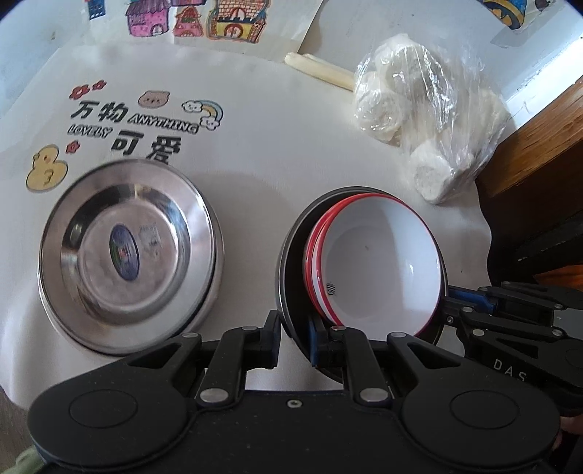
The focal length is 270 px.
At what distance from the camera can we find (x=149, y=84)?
0.861 feet

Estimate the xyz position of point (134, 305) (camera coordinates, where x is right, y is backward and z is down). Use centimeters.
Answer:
(-12.7, -18.7, 4.3)

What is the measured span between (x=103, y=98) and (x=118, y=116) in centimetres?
5.0

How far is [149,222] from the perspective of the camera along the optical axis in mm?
208

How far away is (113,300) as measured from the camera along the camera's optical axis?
18.2 cm

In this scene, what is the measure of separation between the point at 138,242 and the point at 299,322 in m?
0.156

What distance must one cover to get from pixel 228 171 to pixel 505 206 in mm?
446

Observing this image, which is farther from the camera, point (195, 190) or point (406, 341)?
point (195, 190)

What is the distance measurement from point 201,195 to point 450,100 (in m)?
0.264

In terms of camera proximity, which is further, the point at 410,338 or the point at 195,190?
the point at 195,190

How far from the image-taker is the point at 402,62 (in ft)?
0.743

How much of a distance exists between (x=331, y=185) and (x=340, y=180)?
0.048 ft

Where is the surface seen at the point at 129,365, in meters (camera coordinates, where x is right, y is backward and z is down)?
(-0.050, -0.067, 0.035)

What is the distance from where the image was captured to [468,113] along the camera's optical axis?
23.0 cm

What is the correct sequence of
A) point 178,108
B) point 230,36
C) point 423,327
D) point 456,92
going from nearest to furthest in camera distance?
1. point 423,327
2. point 456,92
3. point 178,108
4. point 230,36

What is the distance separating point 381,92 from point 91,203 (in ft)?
1.062

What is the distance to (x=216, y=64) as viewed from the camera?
0.984 ft

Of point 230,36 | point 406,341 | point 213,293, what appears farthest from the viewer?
point 230,36

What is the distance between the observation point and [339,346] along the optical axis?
10.0 centimetres

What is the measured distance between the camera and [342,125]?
0.320m

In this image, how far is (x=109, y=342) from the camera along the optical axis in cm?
15.7

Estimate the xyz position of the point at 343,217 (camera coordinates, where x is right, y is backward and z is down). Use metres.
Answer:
(0.028, -0.151, -0.019)

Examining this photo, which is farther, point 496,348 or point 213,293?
point 213,293
